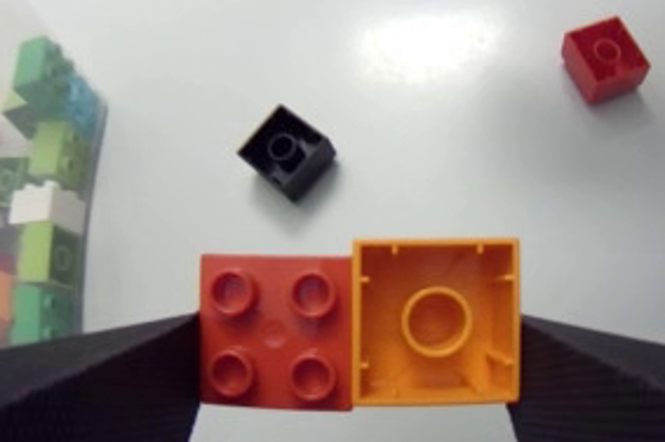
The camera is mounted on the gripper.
[request] Looking at the picture, what's the actual width of the orange duplo brick at [438, 285]? Answer in a sentence.
[reply] The width of the orange duplo brick at [438, 285] is 3.2 centimeters.
[request] The green brick at [48, 245] is how far from the camera? Answer in a sentence.
[reply] Along the camera's viewing axis, the green brick at [48, 245] is 23.4 centimeters out.
[request] How distant is the green brick at [48, 245] from the orange duplo brick at [438, 285]? Answer in a sentence.
[reply] The vector from the orange duplo brick at [438, 285] to the green brick at [48, 245] has a length of 21.3 centimeters.
